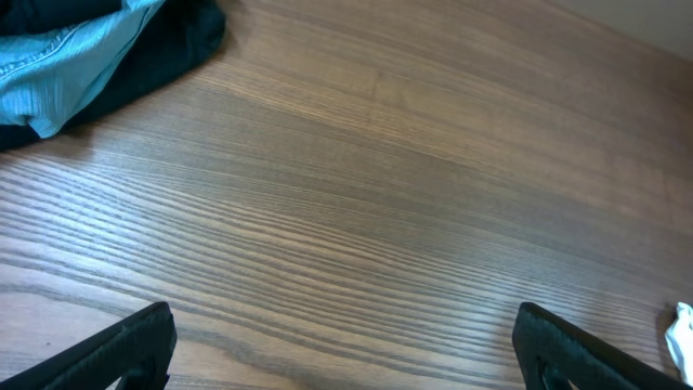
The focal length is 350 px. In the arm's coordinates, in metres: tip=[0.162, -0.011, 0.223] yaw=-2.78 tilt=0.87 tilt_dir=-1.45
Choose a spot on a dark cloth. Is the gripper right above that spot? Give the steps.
Dark cloth: pixel (181, 36)
Spot straight below the gripper: (271, 329)
Gap right in the image ~ -0.118 m
Gap up in the image ~ 0.276 m
Image right, in the arm's axes = (cos(yaw), sin(yaw)) = (cos(-2.78), sin(-2.78)) = (-0.935, -0.354)
Image up, in the arm's axes = (-sin(yaw), cos(yaw)) = (0.354, -0.935)
Move = gap right * image right + gap up * image up = -0.118 * (-0.935, -0.354) + 0.276 * (0.354, -0.935) = (0.208, -0.216) m
Target = tip + move = (0.162, -0.011) + (0.208, -0.216) = (0.370, -0.227) m
Distance to move = sqrt(0.208**2 + (-0.216)**2) = 0.300 m
Lined up (within 0.02 m)? 0.300 >= 0.02, so no
